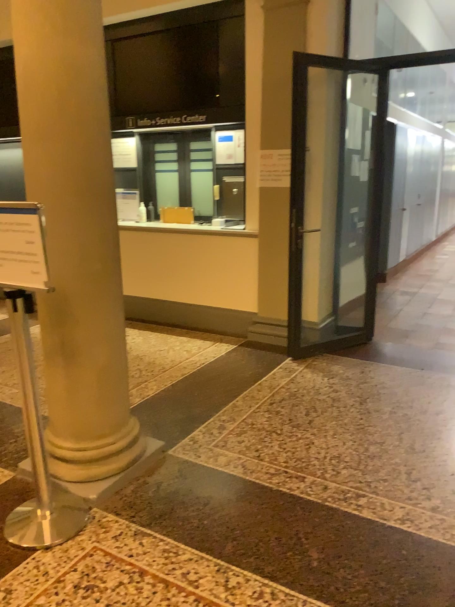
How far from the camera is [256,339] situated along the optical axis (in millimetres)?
4551

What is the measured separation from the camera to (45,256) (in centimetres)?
216

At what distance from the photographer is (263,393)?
3.46 m

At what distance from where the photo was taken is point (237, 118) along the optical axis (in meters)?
4.57

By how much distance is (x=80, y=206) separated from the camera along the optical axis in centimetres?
218

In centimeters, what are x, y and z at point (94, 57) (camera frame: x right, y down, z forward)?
(-55, -100, 210)

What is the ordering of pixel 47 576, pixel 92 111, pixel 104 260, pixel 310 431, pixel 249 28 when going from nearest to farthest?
pixel 47 576
pixel 92 111
pixel 104 260
pixel 310 431
pixel 249 28

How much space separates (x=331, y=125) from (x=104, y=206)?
249 cm

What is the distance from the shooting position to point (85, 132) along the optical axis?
2131 mm

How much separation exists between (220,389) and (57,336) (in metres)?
1.53

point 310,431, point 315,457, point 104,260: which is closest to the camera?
point 104,260

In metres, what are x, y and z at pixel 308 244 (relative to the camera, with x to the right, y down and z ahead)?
(0.69, -0.44, 4.25)

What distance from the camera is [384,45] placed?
4121mm

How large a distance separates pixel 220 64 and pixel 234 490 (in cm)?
372

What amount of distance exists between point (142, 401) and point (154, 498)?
1.08m

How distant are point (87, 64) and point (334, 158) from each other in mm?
2541

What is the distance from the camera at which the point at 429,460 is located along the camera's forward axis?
2609 millimetres

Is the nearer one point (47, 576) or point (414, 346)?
point (47, 576)

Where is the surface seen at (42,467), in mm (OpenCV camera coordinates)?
(-778, 720, 2127)

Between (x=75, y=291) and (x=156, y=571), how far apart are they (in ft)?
3.90

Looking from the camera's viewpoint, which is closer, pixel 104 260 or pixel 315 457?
pixel 104 260

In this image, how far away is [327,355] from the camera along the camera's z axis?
4180 millimetres

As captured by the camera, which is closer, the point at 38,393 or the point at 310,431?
the point at 38,393
